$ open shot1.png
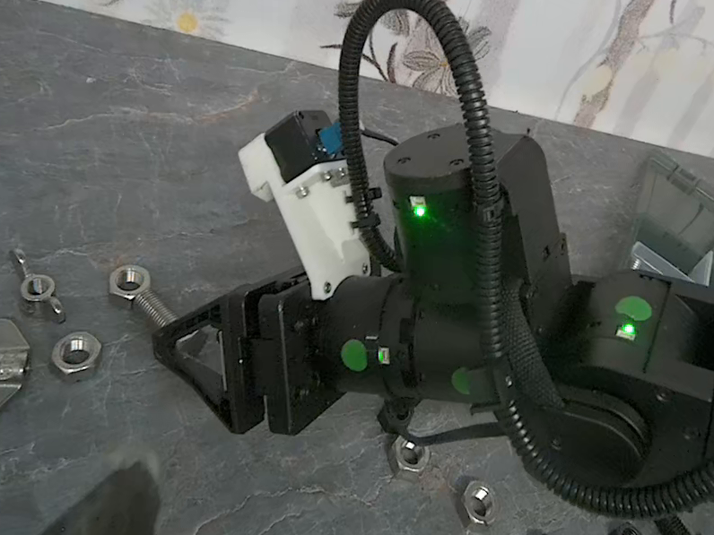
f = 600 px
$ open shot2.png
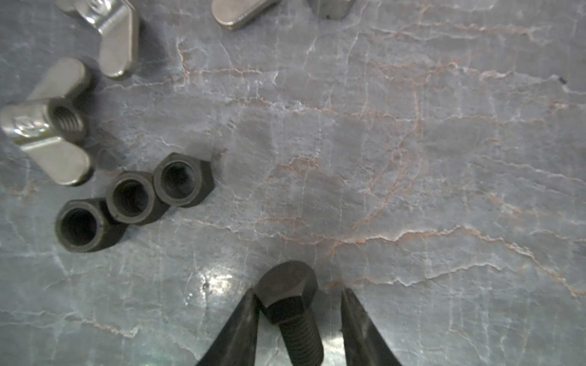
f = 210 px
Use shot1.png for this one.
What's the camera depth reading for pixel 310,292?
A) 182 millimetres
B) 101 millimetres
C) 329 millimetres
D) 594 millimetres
C
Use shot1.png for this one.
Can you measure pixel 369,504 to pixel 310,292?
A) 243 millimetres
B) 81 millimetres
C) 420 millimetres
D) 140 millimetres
D
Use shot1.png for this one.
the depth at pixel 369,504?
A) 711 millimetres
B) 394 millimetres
B
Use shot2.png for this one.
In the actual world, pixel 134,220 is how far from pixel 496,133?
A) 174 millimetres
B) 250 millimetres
A
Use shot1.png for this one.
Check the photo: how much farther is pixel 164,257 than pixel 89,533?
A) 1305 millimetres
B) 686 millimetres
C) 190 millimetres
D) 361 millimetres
D
